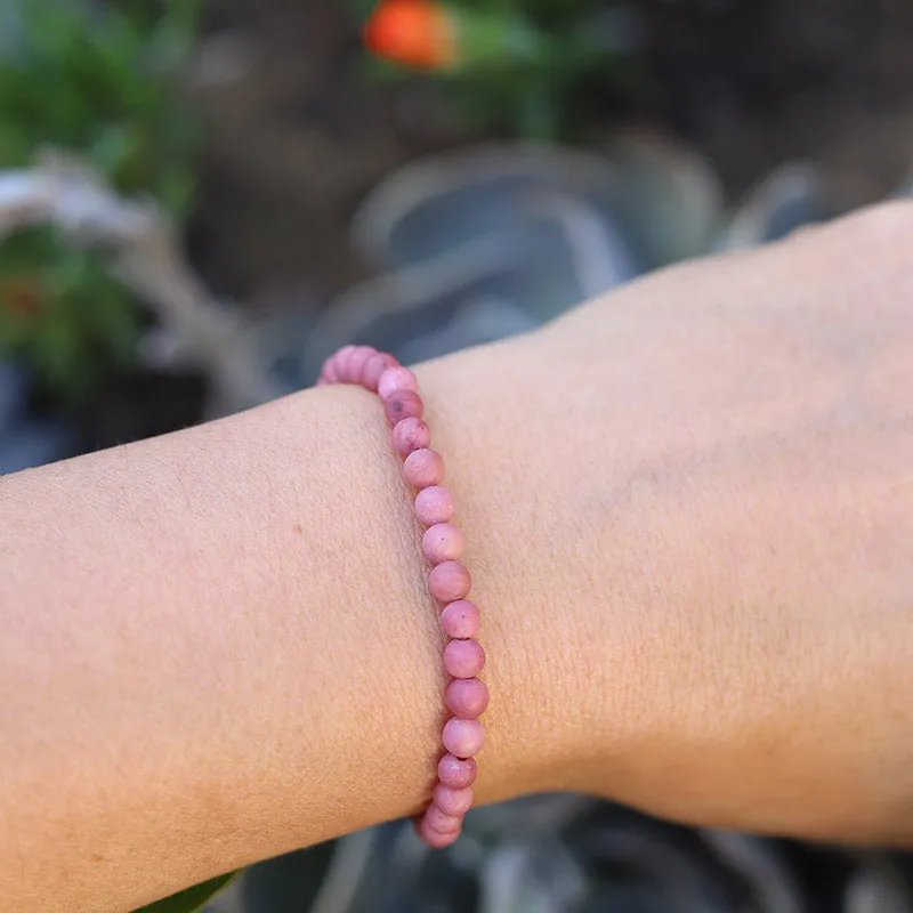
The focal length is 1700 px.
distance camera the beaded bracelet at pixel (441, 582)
18.6 cm
